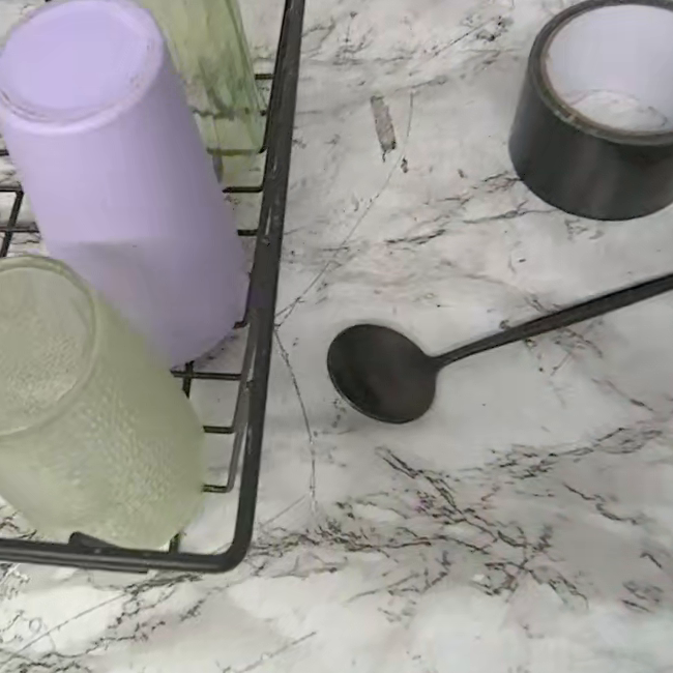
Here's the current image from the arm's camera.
Question: Supposing the image were spun a quarter turn four times, would the handle at pixel (654, 287) lie to the right or left of the lilac cup at pixel (88, 101)? Return JSON.
Answer: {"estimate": "right"}

Question: If the arm picks up the black tape roll at pixel (606, 153) and sets it down on the lilac cup at pixel (88, 101), is its sideways motion in the image leftward? Return JSON.
Answer: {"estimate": "yes"}

Question: If pixels are streamed from the bottom row upward, does the handle at pixel (654, 287) arrive after the black tape roll at pixel (606, 153)? Return JSON.
Answer: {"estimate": "no"}

Question: With +z pointing forward from the camera, does the handle at pixel (654, 287) have the lesser z coordinate compared with the lilac cup at pixel (88, 101)? Return JSON.
Answer: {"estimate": "no"}

